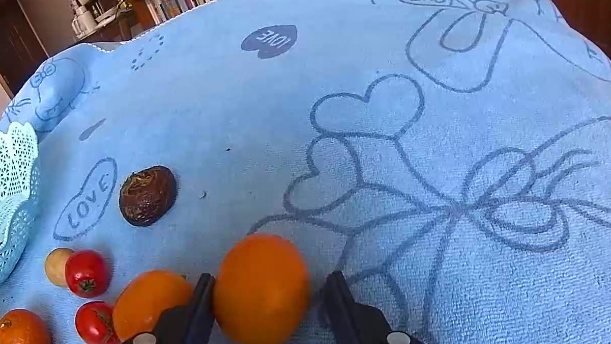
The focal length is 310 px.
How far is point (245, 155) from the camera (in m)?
0.19
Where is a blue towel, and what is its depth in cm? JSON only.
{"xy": [442, 146], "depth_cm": 15.2}
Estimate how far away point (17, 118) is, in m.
0.32
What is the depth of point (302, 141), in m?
0.18
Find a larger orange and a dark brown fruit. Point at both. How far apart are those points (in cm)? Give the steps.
Larger orange: at (261, 295), depth ~ 10.0 cm
Dark brown fruit: at (148, 192), depth ~ 17.7 cm
Gap across the image ~ 7.9 cm
Depth gap = 17.7 - 10.0 = 7.7 cm
Total distance = sqrt(gap across the image**2 + depth gap**2) = sqrt(7.9**2 + 7.7**2) = 11.0 cm
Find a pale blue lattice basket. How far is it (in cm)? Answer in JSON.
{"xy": [7, 171], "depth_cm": 26.8}
